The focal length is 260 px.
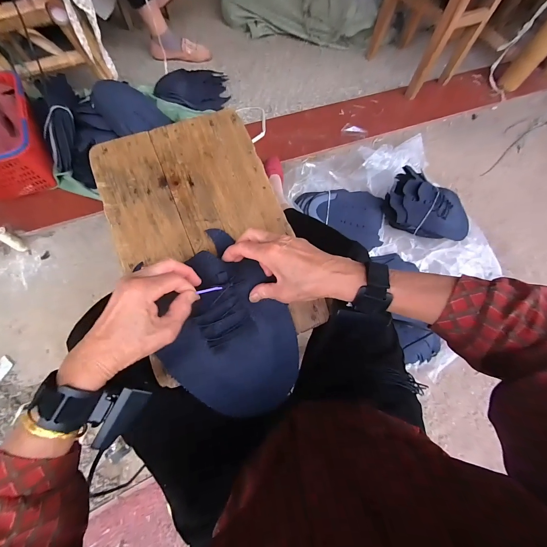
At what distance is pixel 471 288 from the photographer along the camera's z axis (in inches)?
10.13

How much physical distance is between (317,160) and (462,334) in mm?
786

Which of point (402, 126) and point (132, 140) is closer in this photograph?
point (132, 140)

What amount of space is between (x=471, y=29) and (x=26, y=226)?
1636mm

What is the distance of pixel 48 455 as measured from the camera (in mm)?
220

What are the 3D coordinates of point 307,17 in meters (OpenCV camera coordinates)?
(0.144, -1.070, 1.092)

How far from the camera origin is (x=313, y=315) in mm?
360

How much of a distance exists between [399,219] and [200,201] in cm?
65.9

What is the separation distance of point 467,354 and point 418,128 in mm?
1041

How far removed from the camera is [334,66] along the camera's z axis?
1.107 m

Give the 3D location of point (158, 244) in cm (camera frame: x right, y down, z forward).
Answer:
(-16.2, -4.1, 36.9)

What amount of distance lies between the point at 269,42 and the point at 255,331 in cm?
135.2

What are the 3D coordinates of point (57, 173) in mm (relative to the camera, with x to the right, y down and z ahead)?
(-649, -302, 785)

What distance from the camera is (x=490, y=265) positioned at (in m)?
0.849

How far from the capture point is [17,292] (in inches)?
28.84

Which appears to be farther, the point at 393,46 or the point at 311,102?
the point at 393,46

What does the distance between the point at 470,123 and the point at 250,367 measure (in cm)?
125.3

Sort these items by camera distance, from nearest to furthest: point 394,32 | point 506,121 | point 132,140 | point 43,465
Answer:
point 43,465, point 132,140, point 506,121, point 394,32

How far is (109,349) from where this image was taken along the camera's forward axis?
248mm

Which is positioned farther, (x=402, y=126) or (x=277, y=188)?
(x=402, y=126)

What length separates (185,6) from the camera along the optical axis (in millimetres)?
1205

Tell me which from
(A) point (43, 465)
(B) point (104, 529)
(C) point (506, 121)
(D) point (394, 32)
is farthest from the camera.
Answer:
(D) point (394, 32)

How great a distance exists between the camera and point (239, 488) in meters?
0.340
